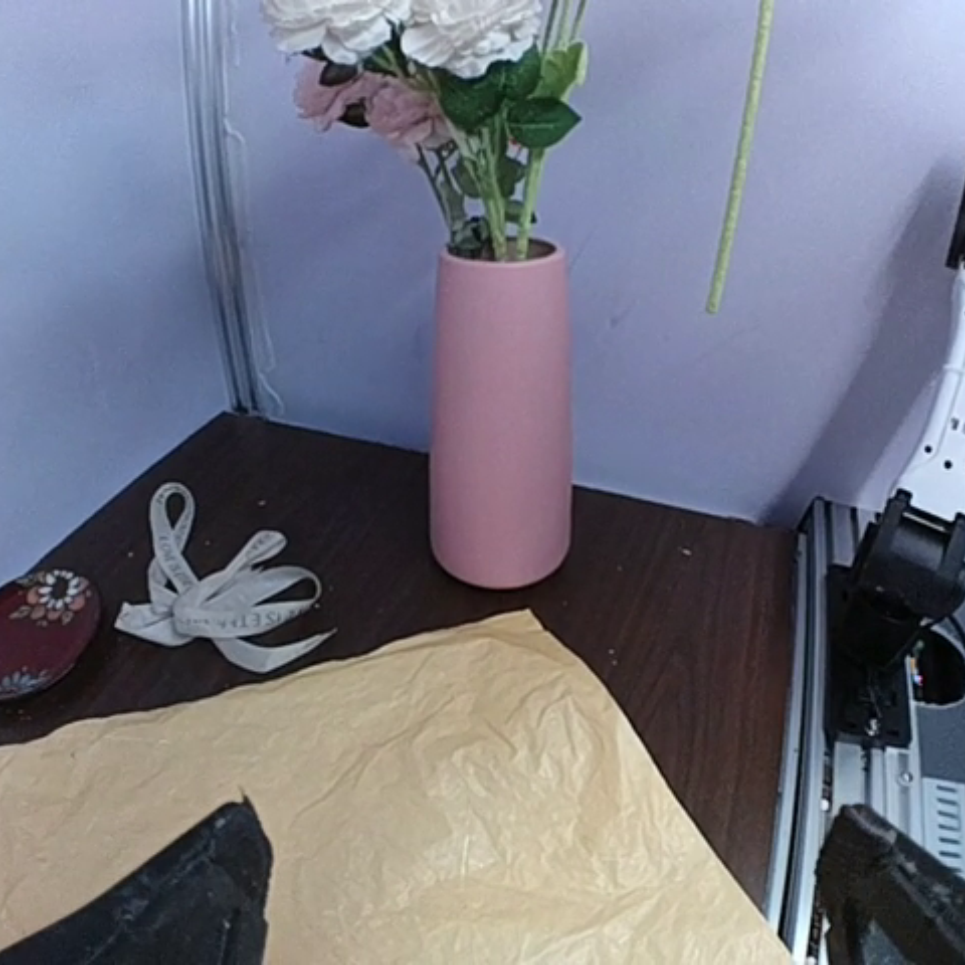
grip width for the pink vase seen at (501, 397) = 10 cm
